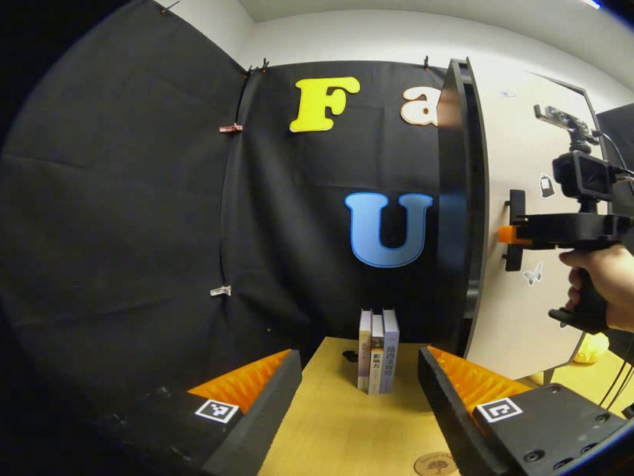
Prompt: Estimate the distance from the camera to point (x=315, y=117). No need to be exact. Use a full sentence.
Response: Looking through the camera, point (x=315, y=117) is about 0.92 m away.

Prompt: what is distance of point (x=405, y=55) to the camera
No need to be exact. Use a full sentence.
Response: By my estimate, point (x=405, y=55) is 0.83 m from the camera.

Prompt: Please tell me the depth of point (x=265, y=163) as seen from the camera. No need to be exact. Use a full sentence.
Response: Point (x=265, y=163) is at a depth of 0.96 m.

Prompt: Need depth of point (x=361, y=320) from the camera. No need to be exact. Use a full sentence.
Response: In camera coordinates, point (x=361, y=320) has a depth of 0.64 m.

Prompt: Between point (x=147, y=259) and point (x=400, y=148), which is further from where the shot was taken? Use a full sentence.
Response: Comparing point (x=147, y=259) and point (x=400, y=148), the more distant object is point (x=400, y=148).

Prompt: what's the real distance point (x=265, y=163) to point (x=405, y=55)
No need to be exact. Use a full sentence.
Response: The estimated distance from point (x=405, y=55) to point (x=265, y=163) is 0.89 m.

Prompt: Give me the range from the camera to point (x=261, y=249). No need to be exact. Use a full sentence.
Response: The camera depth at point (x=261, y=249) is 1.00 m.

Prompt: Distance from point (x=361, y=320) to point (x=315, y=117)? No need to be exact. Use a full sentence.
Response: Going straight from point (x=315, y=117) to point (x=361, y=320) covers 0.87 m.

